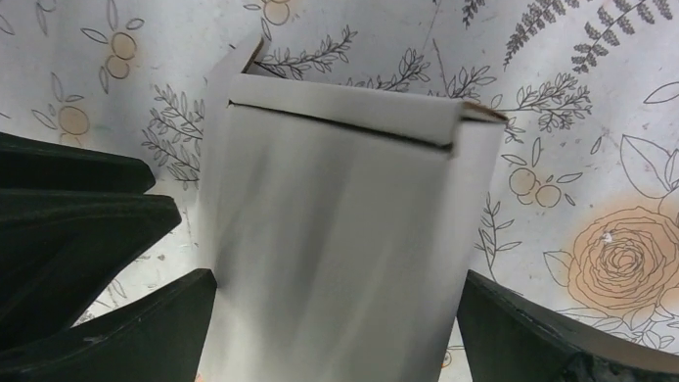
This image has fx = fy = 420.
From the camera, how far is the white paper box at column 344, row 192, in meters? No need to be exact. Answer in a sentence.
The distance between the lens and the white paper box is 0.11 m.

